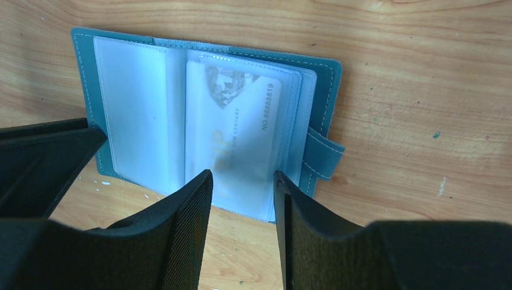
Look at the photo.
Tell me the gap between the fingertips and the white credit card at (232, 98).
about 45 millimetres
